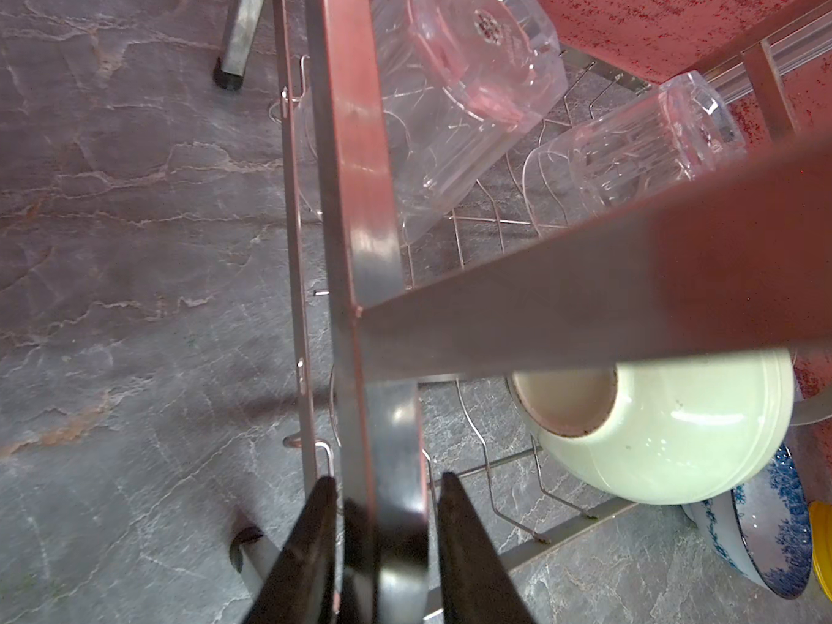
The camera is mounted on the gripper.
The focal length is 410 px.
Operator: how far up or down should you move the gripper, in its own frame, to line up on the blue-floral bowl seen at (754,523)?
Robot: Shift 0.217 meters down.
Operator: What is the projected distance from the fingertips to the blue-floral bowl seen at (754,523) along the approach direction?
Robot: Something like 0.132 meters.
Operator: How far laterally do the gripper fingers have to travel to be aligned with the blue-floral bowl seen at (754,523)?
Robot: About 0.280 meters to the right, I think.
